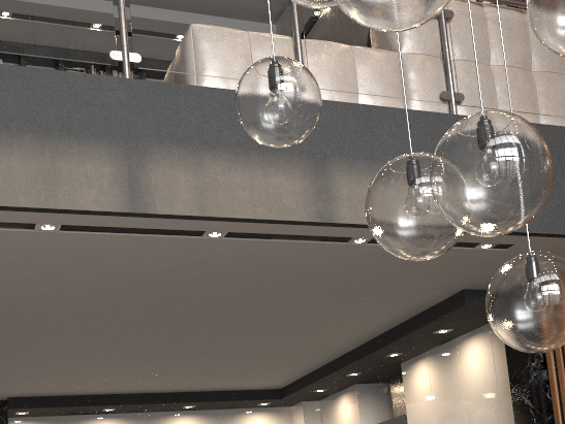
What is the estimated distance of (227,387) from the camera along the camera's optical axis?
8.08m

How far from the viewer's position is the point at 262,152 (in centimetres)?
425

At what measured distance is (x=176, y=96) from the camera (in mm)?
4194

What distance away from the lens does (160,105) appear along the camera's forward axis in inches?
163

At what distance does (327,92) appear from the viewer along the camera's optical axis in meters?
4.62

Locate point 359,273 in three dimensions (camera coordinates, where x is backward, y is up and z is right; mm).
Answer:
(-5061, -336, 428)

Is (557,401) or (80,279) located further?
(557,401)

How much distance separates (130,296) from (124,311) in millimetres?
302

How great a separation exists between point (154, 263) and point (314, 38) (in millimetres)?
1330

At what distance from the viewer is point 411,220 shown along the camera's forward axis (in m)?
1.98

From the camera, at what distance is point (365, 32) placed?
479cm

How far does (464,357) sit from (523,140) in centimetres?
481

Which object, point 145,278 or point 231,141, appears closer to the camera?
point 231,141

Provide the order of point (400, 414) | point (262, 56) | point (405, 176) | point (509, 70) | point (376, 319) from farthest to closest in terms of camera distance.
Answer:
point (400, 414) > point (376, 319) > point (509, 70) > point (262, 56) > point (405, 176)

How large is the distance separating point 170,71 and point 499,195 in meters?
2.82

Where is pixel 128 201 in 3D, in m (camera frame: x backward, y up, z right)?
(-3.93, 0.03, -0.64)

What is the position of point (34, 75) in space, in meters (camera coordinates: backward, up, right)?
(-3.99, 0.53, -1.01)

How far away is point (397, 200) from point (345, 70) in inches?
108

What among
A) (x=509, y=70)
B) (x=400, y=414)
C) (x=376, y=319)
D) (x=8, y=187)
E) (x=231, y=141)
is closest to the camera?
(x=8, y=187)

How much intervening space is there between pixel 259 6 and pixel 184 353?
111 inches

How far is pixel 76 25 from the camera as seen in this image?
13.9 feet

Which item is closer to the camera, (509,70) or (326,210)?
(326,210)

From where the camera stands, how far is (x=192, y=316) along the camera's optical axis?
560 centimetres
